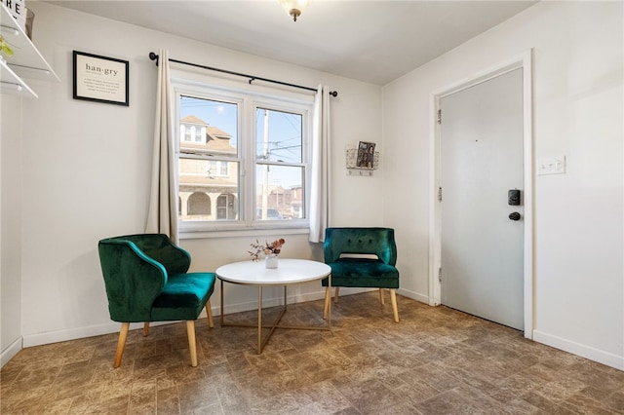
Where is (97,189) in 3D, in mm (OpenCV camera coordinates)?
(-1726, -145, 2447)

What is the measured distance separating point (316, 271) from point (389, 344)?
77 centimetres

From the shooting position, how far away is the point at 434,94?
3.17 m

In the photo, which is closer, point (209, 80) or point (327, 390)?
point (327, 390)

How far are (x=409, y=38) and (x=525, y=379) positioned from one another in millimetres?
2765

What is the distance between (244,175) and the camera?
312 cm

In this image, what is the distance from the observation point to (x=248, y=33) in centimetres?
270

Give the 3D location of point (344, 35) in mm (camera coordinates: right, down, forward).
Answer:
(293, -1546, 2738)

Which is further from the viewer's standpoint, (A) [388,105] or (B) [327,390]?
(A) [388,105]

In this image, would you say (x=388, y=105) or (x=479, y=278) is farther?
(x=388, y=105)

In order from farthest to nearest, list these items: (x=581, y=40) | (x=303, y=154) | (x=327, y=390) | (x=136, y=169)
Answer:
1. (x=303, y=154)
2. (x=136, y=169)
3. (x=581, y=40)
4. (x=327, y=390)

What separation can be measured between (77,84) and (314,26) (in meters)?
1.95

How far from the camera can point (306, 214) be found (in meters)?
3.47

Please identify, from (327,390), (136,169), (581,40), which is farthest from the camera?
(136,169)

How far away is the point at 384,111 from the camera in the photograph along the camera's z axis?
12.6ft

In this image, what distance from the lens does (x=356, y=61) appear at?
323cm

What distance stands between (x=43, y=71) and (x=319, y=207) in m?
2.44

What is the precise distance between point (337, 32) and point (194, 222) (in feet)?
7.14

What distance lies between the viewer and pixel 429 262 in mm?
3240

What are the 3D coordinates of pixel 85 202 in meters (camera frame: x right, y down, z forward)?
(-1.79, -0.04, 2.41)

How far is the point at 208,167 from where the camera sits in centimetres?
301

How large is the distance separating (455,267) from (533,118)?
1.48 m

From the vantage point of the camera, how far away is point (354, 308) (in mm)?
3125
